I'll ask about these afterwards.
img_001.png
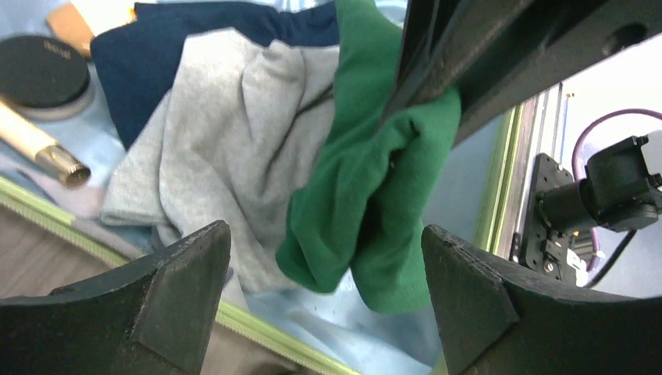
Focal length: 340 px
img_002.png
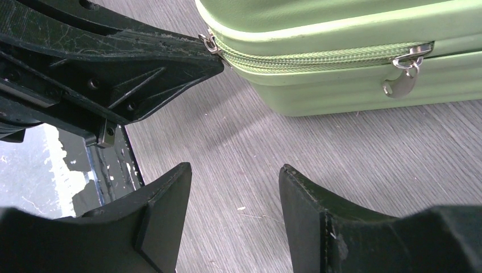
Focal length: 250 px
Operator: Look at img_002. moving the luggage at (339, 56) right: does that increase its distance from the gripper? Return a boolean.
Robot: true
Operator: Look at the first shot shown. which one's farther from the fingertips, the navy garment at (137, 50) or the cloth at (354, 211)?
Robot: navy garment
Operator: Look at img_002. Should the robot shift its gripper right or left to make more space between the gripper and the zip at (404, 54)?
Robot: left
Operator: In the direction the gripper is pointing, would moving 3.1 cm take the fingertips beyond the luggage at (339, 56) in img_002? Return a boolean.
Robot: true
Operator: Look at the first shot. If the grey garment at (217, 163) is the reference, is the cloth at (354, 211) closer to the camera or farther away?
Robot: closer
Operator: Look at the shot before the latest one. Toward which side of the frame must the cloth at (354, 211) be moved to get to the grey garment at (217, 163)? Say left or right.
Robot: left
